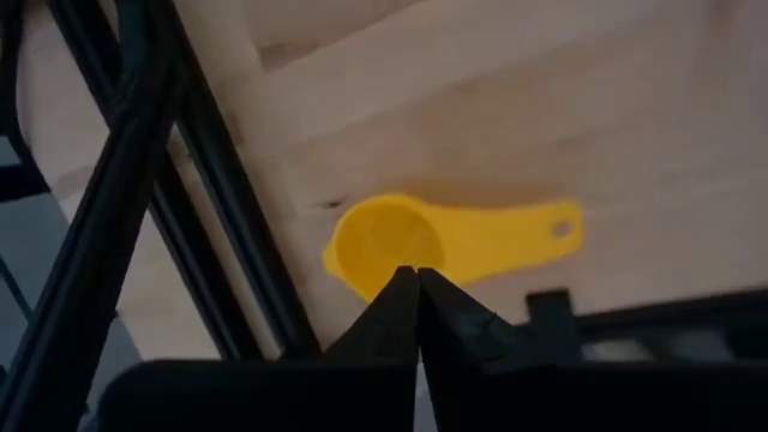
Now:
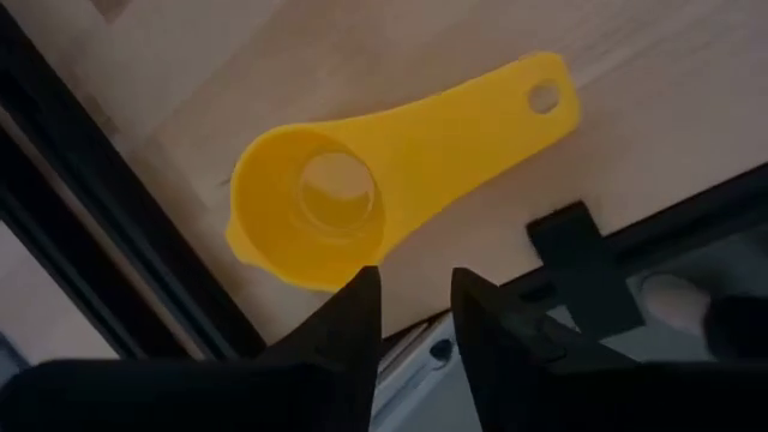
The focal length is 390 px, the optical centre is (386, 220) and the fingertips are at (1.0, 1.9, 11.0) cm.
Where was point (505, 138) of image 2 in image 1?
[531, 247]
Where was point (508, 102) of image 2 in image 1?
[538, 227]
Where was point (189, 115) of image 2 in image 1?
[306, 151]
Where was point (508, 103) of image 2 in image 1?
[538, 228]
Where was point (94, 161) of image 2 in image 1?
[222, 162]
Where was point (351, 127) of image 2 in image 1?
[437, 213]
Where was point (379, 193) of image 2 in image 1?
[441, 256]
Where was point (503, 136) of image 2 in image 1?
[530, 245]
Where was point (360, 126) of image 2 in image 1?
[444, 215]
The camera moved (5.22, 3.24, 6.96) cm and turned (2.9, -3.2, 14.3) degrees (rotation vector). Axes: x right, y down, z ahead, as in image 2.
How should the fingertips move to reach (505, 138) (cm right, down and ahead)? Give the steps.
In image 1: (531, 247)
Lens distortion: small
Corrected for the turn = (531, 247) rotated by (-2.9, 3.2, -14.3) degrees = (561, 227)
Disparity in y = 227 − 138 = 89 px
Pixels from centre = 227 − 220 = 7 px
Depth = (focal length × move down − pixels from centre × move ahead) / disparity = (390 × 3.24 − 7 × 6.96) / 89 = (1263.6 − 48.72) / 89 = 1214.88 / 89 = 13.7 cm
Right of the camera = (x − centre x) × depth / focal length = (505 − 386) × 13.7 / 390 = 4.2 cm
Down from the camera = (y − centre y) × depth / focal length = (138 − 220) × 13.7 / 390 = -2.9 cm
From the fingertips = (right, down, depth) − fingertips = (4.2, -2.9, 13.7) − (1.0, 1.9, 11.0) = (3.2, -4.8, 2.7) cm
Between the fingers? no
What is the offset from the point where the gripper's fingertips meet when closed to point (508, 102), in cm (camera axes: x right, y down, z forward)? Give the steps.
In image 1: (538, 227)
Lens distortion: small
Corrected for the turn = (538, 227) rotated by (-2.9, 3.2, -14.3) degrees = (563, 206)
Disparity in y = 206 − 102 = 104 px
Pixels from centre = 206 − 220 = -14 px
Depth = (focal length × move down − pixels from centre × move ahead) / disparity = (390 × 3.24 − (-14) × 6.96) / 104 = (1263.6 − (-97.44)) / 104 = 1361.04 / 104 = 13.1 cm
Right of the camera = (x − centre x) × depth / focal length = (508 − 386) × 13.1 / 390 = 4.1 cm
Down from the camera = (y − centre y) × depth / focal length = (102 − 220) × 13.1 / 390 = -4.0 cm
From the fingertips = (right, down, depth) − fingertips = (4.1, -4.0, 13.1) − (1.0, 1.9, 11.0) = (3.1, -5.9, 2.1) cm
Between the fingers? no
